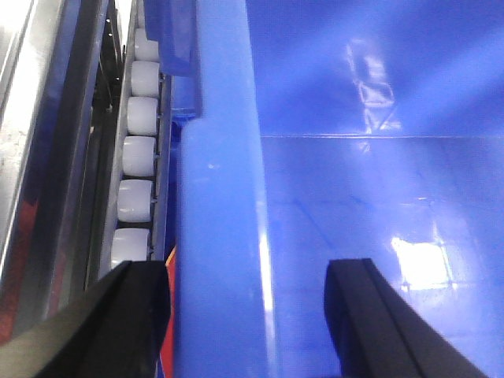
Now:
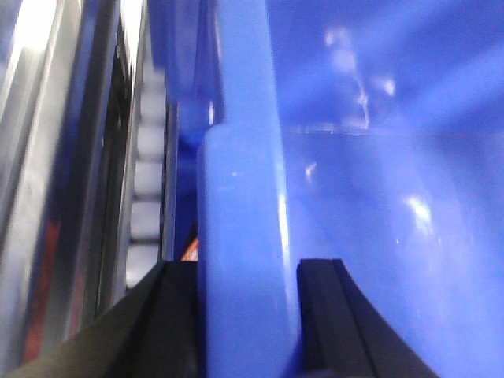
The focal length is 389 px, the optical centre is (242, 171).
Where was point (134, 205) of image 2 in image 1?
[120, 182]
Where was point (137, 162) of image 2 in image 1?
[125, 134]
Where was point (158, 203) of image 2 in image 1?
[149, 183]
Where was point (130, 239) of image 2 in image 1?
[117, 222]
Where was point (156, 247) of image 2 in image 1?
[145, 231]
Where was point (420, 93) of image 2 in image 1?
[453, 59]
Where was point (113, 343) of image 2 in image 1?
on the gripper
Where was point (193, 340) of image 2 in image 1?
on the gripper
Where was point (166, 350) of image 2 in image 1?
on the gripper
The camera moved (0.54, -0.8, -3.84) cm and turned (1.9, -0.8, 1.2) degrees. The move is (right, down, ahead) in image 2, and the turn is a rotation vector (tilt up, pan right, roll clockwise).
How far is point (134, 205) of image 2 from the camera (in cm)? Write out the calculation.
Same point in image 1: (120, 182)
Lens distortion: small
Without the rotation = (120, 182) rotated by (-1.9, 0.8, -1.2) degrees = (126, 197)
Disparity in x = 126 - 134 = -8 px, too small to triangulate
Estimated depth ≈ 31.2 cm
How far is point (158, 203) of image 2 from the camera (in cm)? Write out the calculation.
Same point in image 1: (149, 183)
Lens distortion: small
Without the rotation = (149, 183) rotated by (-1.9, 0.8, -1.2) degrees = (155, 198)
Disparity in y = 198 - 203 = -5 px, too small to triangulate
Estimated depth ≈ 31.4 cm
